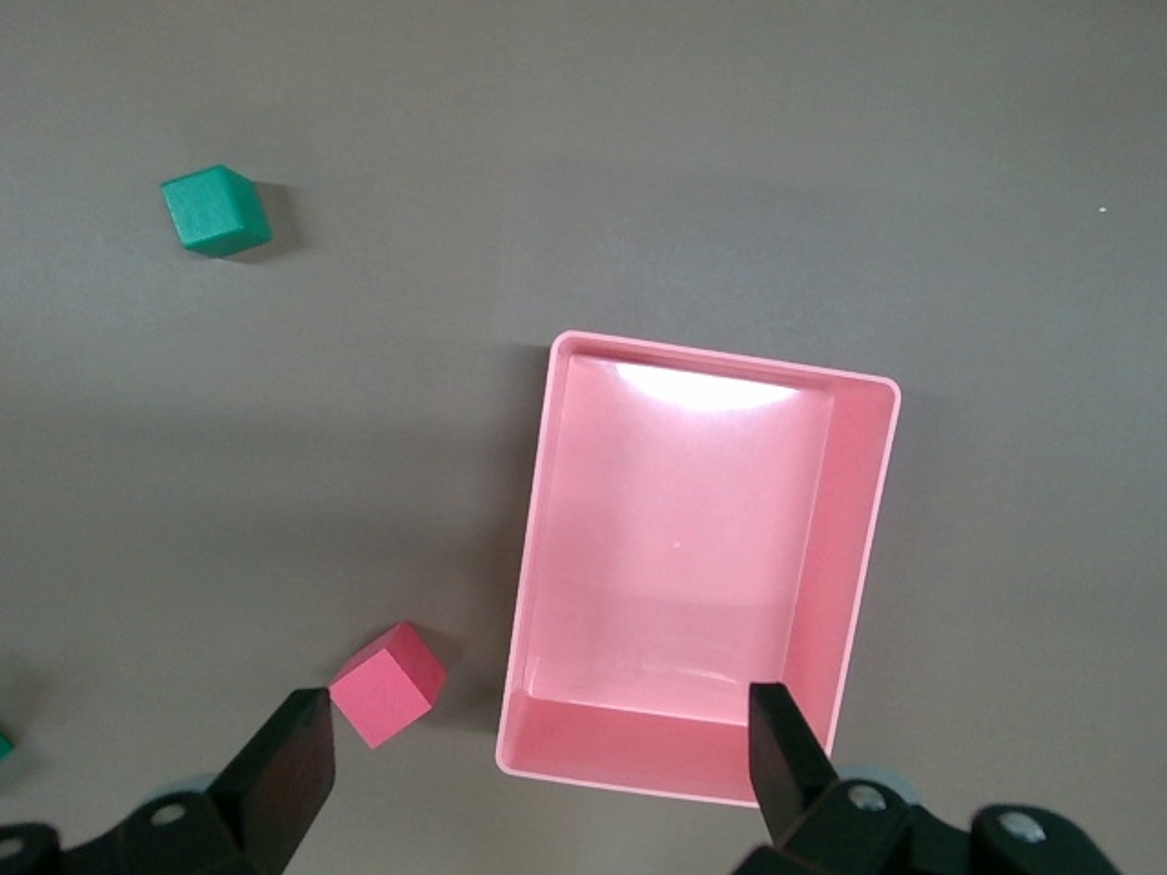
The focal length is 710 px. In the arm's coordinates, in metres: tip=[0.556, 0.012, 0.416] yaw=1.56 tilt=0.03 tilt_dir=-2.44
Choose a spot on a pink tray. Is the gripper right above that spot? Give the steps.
Pink tray: at (712, 482)
Where the gripper would land: (578, 464)
Error right in the picture ≈ 0.109 m
Error up in the picture ≈ -0.017 m
Picture right, in the arm's axes = (cos(yaw), sin(yaw)) = (cos(1.56), sin(1.56)) = (0.011, 1.000)
Picture up, in the arm's axes = (-sin(yaw), cos(yaw)) = (-1.000, 0.011)
Move = error right × picture right + error up × picture up = 0.109 × (0.011, 1.000) + (-0.017) × (-1.000, 0.011) = (0.018, 0.109) m
Target = tip + move = (0.556, 0.012) + (0.018, 0.109) = (0.574, 0.121) m
Distance to move = √(0.018² + 0.109²) = 0.110 m
Lined up (within 0.02 m)? 0.110 ≥ 0.02, so no
